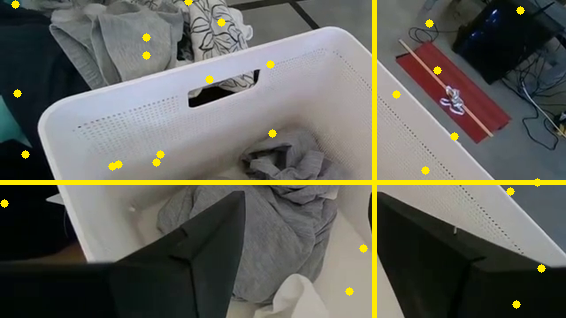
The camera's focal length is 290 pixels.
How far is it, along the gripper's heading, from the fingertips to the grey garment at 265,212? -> Around 21.1 cm
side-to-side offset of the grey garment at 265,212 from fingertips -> Left: 3.2 cm
